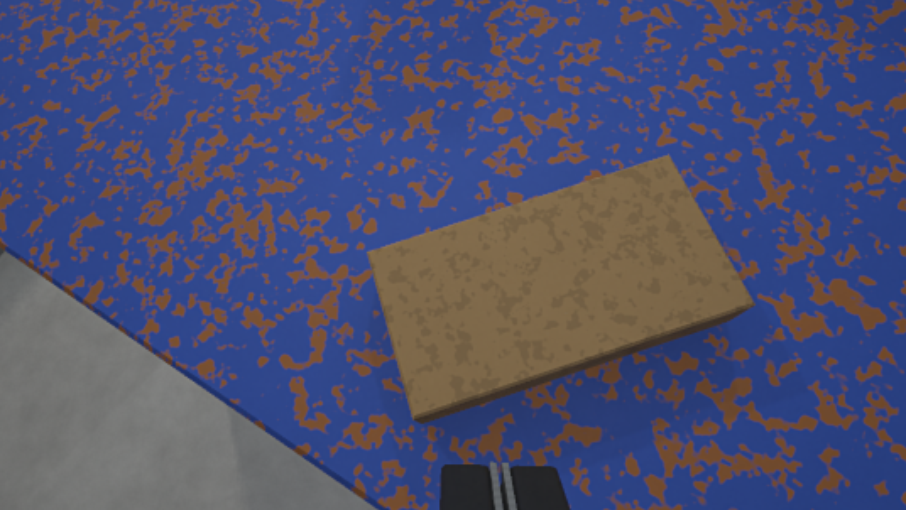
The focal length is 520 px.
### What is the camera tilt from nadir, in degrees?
22°

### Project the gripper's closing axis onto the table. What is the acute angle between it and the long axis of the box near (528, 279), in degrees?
19°

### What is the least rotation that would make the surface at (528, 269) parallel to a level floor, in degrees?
0°

